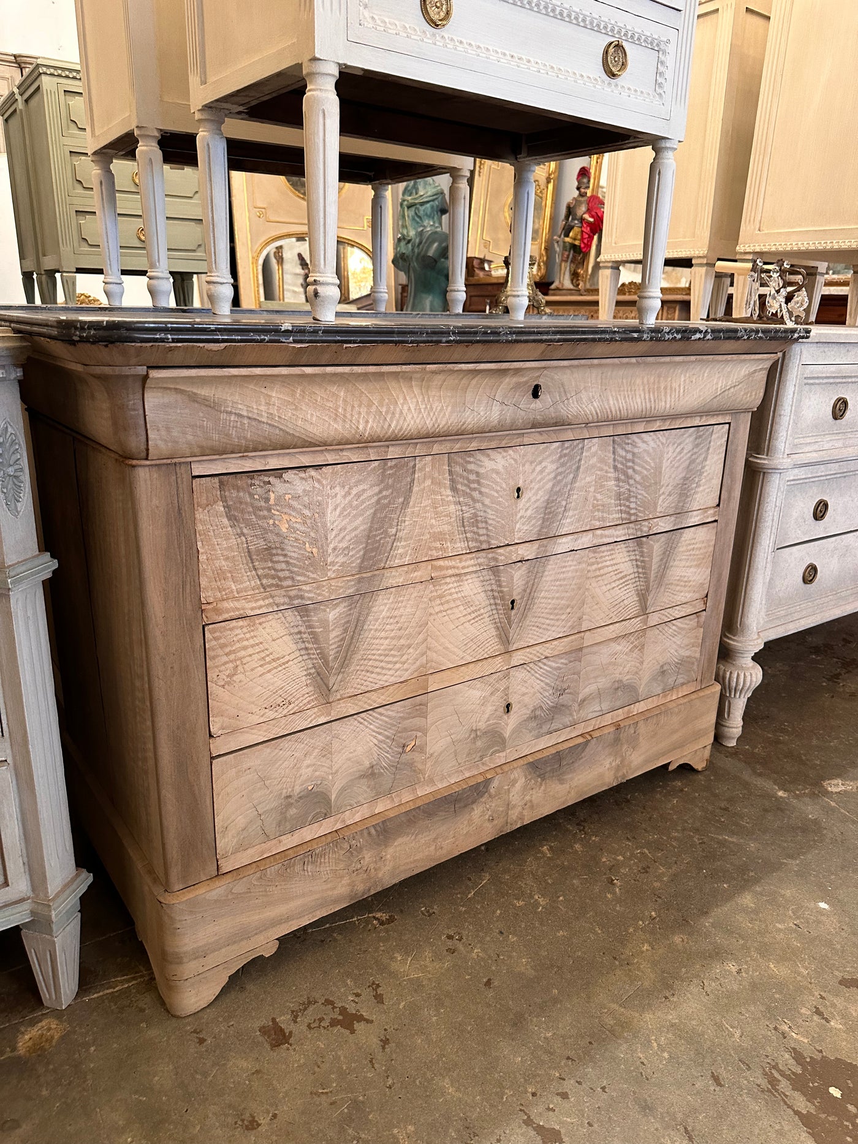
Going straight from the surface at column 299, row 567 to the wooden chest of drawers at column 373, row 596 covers 0.14 m.
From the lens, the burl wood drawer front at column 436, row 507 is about 1.67 m away.
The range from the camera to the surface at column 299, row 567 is 1.55 m.
